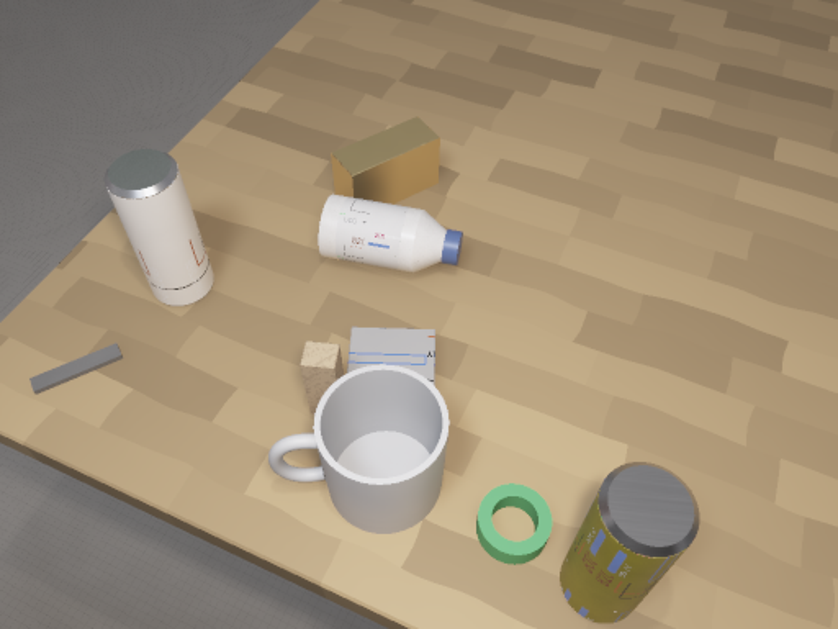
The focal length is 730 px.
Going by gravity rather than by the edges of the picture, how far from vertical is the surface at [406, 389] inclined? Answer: 1°
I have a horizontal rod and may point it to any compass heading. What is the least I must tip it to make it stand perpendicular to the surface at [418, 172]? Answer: 0°
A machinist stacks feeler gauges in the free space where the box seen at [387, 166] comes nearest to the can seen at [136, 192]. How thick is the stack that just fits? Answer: 14 centimeters
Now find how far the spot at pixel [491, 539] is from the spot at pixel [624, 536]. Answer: 13 centimeters
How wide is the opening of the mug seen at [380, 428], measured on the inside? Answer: 8 centimeters
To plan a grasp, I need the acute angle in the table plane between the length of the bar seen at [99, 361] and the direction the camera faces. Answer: 59°
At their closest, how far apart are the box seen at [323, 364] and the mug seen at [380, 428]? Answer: 2 centimeters
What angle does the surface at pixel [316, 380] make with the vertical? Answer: 0°
